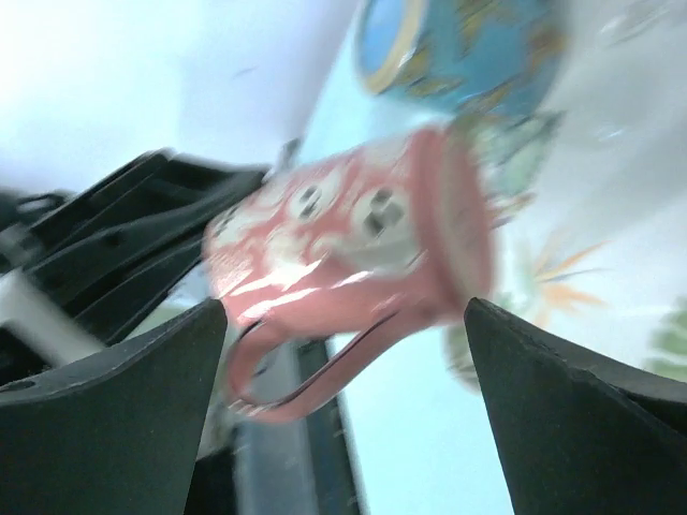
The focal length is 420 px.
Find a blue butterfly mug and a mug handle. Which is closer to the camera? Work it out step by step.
Blue butterfly mug: at (454, 56), depth ~ 24.0 cm
Mug handle: at (263, 337), depth ~ 18.0 cm
Depths: 18.0 < 24.0
Answer: mug handle
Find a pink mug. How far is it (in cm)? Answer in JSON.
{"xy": [366, 240], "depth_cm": 14.5}
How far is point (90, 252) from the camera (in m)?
0.20
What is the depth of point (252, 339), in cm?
18.0
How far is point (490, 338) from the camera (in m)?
0.13
